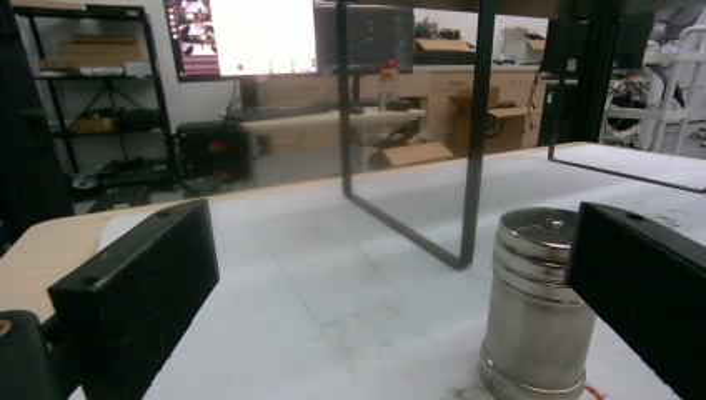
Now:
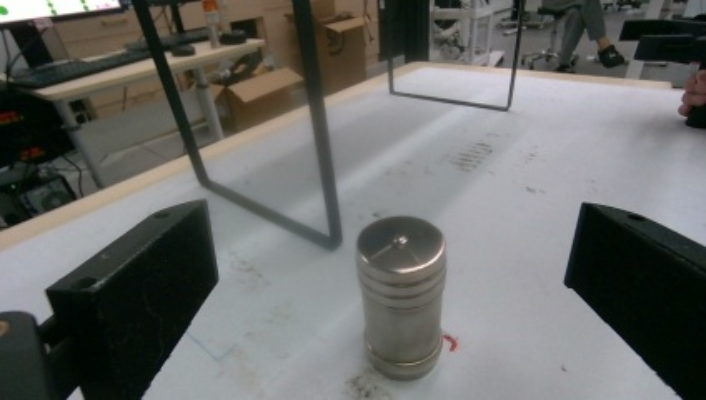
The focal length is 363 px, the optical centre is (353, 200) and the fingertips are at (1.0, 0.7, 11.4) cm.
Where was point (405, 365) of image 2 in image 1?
[530, 390]
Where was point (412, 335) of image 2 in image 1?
[547, 344]
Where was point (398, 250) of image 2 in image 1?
[551, 230]
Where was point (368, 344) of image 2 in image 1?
[486, 356]
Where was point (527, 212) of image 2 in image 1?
out of view
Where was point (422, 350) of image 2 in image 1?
[556, 374]
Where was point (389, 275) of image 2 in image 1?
[536, 247]
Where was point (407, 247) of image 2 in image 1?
[562, 229]
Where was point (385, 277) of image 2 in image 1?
[531, 249]
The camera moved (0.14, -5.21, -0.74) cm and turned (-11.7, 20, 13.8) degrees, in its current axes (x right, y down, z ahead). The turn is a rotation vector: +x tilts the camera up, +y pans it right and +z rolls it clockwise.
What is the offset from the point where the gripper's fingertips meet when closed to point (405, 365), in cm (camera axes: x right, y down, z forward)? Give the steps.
Same point in image 1: (530, 390)
Lens distortion: small
Without the rotation = (530, 390) rotated by (11.7, -20, -13.8) degrees = (410, 264)
Shift in y = 264 - 365 = -101 px
Pixels from centre = 264 - 200 = 64 px
Depth = (focal length * move down - pixels from centre * move ahead) / shift = (363 * (-5.21) - 64 * (-0.74)) / (-101) = (-1891.23 - (-47.36)) / (-101) = -1843.87 / (-101) = 18.3 cm
Right of the camera = (x - centre x) * depth / focal length = (405 - 353) * 18.3 / 363 = 2.6 cm
Down from the camera = (y - centre y) * depth / focal length = (365 - 200) * 18.3 / 363 = 8.3 cm
From the fingertips = (right, down, depth) - fingertips = (2.6, 8.3, 18.3) - (1.0, 0.7, 11.4) = (1.6, 7.6, 6.9) cm
Is that point where the fingertips would close? no
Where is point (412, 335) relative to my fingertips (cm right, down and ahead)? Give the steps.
Same point in image 1: (547, 344)
Lens distortion: small
Without the rotation = (547, 344) rotated by (11.7, -20, -13.8) degrees = (416, 224)
Shift in y = 224 - 335 = -111 px
Pixels from centre = 224 - 200 = 24 px
Depth = (focal length * move down - pixels from centre * move ahead) / shift = (363 * (-5.21) - 24 * (-0.74)) / (-111) = (-1891.23 - (-17.76)) / (-111) = -1873.47 / (-111) = 16.9 cm
Right of the camera = (x - centre x) * depth / focal length = (412 - 353) * 16.9 / 363 = 2.7 cm
Down from the camera = (y - centre y) * depth / focal length = (335 - 200) * 16.9 / 363 = 6.3 cm
From the fingertips = (right, down, depth) - fingertips = (2.7, 6.3, 16.9) - (1.0, 0.7, 11.4) = (1.7, 5.6, 5.5) cm
Is that point where the fingertips would close? no
